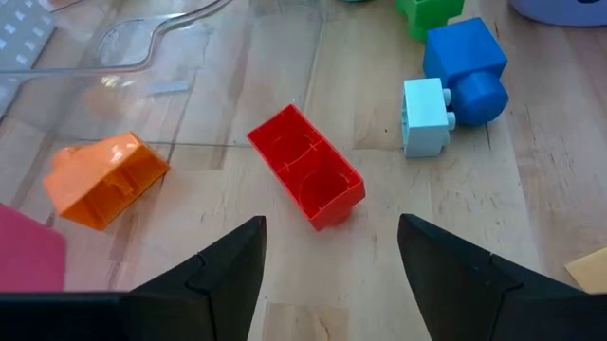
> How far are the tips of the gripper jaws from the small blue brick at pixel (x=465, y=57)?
The gap is 128 millimeters.
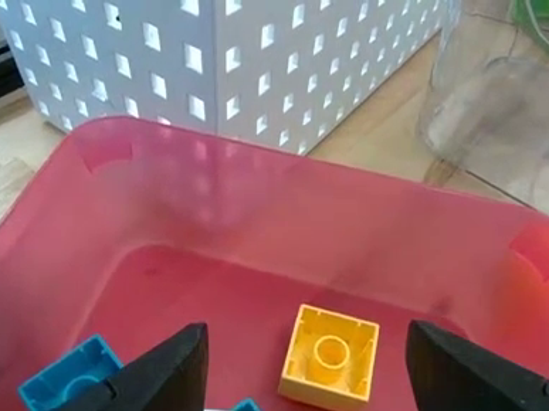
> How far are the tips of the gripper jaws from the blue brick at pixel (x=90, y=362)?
The gap is 93 millimeters.
